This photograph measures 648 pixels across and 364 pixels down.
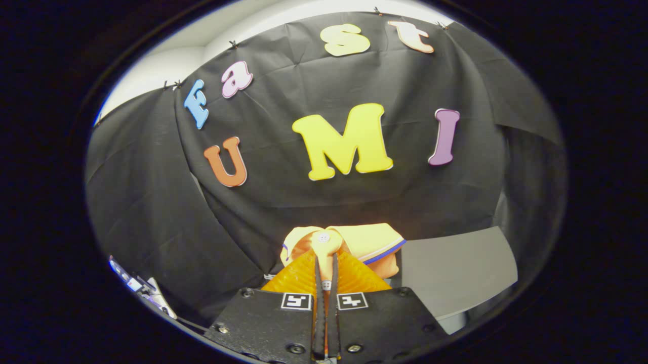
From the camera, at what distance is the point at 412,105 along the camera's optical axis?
504 mm

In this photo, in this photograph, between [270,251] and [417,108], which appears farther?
[270,251]

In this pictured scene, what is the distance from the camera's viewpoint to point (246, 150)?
713 mm

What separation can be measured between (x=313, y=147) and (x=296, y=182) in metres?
0.21

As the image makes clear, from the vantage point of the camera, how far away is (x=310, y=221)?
85.2 cm

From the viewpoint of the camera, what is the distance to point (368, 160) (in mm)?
639

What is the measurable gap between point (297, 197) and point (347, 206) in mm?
245

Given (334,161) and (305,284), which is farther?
(334,161)

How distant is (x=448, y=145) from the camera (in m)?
0.55

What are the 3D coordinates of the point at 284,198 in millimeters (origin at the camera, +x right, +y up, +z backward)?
(-226, -87, -809)

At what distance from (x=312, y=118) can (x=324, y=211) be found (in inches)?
19.66

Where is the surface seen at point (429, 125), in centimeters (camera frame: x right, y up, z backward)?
(41.1, 27.4, -52.9)

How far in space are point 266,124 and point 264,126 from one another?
13 mm

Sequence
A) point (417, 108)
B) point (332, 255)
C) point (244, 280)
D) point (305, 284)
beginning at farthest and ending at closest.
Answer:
point (244, 280), point (417, 108), point (332, 255), point (305, 284)

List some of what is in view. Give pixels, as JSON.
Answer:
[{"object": "yellow garment", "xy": [354, 241]}]

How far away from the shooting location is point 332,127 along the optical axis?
0.60 meters

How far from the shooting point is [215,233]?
2.892ft

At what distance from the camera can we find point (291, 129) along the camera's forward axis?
63.1 cm
